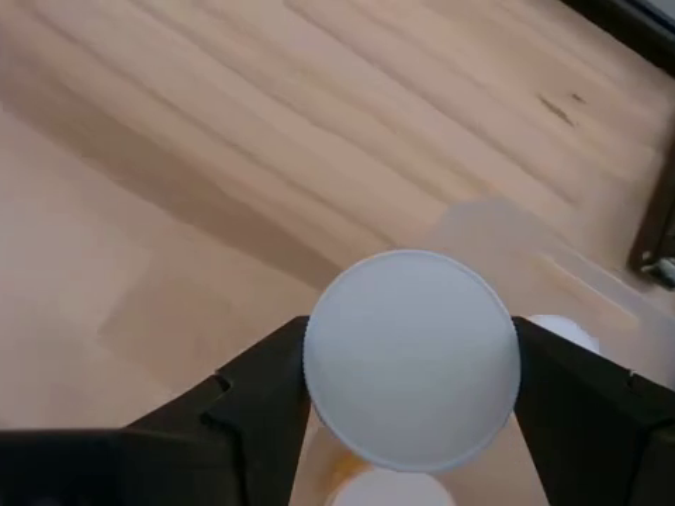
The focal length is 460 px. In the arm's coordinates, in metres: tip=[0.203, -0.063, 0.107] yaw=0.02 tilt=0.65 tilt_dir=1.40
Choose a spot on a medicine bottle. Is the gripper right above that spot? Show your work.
Medicine bottle: pixel (411, 360)
Going straight down, the gripper lands at: (415, 335)
Offset right in the image ≈ -0.006 m
Offset up in the image ≈ -0.008 m
Image right, in the arm's axes = (cos(yaw), sin(yaw)) = (cos(0.02), sin(0.02)) = (1.000, 0.020)
Image up, in the arm's axes = (-sin(yaw), cos(yaw)) = (-0.020, 1.000)
Move = offset right × image right + offset up × image up = -0.006 × (1.000, 0.020) + (-0.008) × (-0.020, 1.000) = (-0.006, -0.008) m
Target = tip + move = (0.203, -0.063) + (-0.006, -0.008) = (0.197, -0.071) m
Distance to move = √((-0.006)² + (-0.008)²) = 0.010 m
Lined up (within 0.02 m)? 0.010 < 0.02, so yes
